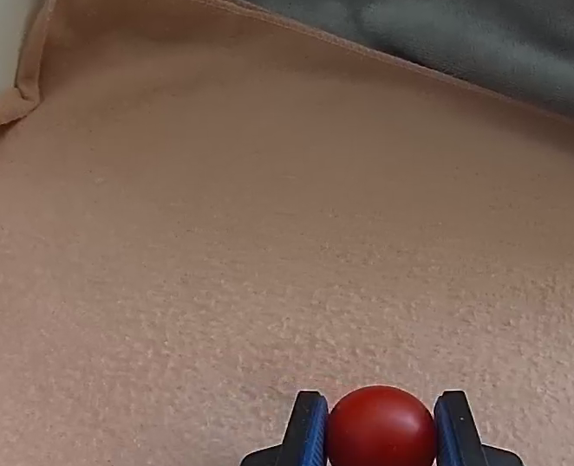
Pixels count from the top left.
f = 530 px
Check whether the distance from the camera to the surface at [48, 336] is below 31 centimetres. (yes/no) Yes.
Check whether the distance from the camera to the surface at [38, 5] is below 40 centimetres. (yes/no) Yes.
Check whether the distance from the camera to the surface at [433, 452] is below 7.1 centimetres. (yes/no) No.
